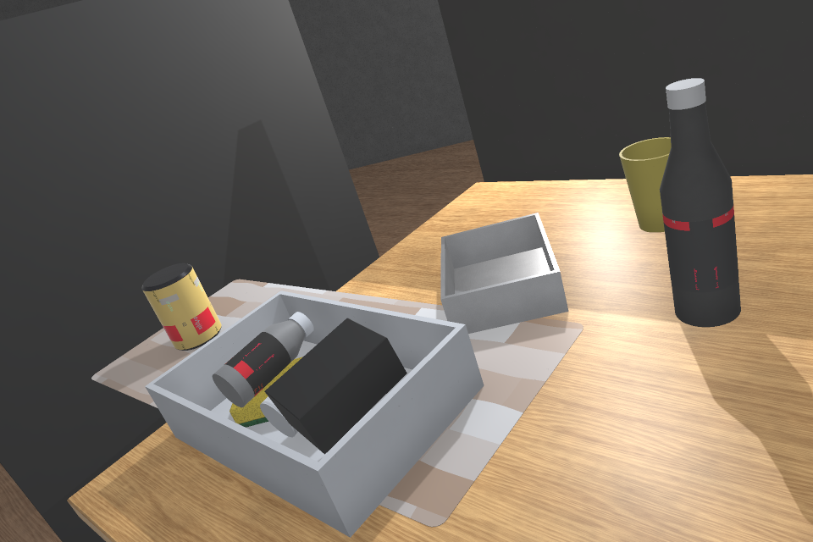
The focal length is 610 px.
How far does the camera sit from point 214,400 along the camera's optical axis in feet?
2.37

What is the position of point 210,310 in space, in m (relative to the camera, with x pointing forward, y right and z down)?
(0.893, -0.287, 0.058)

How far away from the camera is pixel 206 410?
0.59 m

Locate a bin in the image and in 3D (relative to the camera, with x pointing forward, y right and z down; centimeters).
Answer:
[498, 264], at (82.9, 12.5, -0.9)

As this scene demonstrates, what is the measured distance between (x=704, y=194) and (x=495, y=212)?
0.48m

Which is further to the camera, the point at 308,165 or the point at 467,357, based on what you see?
the point at 308,165

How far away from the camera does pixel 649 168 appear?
73.7 cm

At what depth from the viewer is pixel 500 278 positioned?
79.4cm

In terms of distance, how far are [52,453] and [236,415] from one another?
51.1 cm

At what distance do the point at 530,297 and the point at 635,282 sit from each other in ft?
0.41

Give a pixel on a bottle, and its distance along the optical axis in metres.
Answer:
[262,359], 0.653 metres

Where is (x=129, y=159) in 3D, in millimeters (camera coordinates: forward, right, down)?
(1026, -466, -188)

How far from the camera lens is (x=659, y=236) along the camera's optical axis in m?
0.77

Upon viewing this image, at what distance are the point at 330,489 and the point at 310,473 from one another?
0.02 metres

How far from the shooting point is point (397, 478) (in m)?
0.53

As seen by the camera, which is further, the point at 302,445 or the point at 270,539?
the point at 302,445

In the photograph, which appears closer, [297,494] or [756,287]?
[297,494]

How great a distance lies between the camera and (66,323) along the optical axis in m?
0.97

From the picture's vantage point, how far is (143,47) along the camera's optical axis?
1028 millimetres
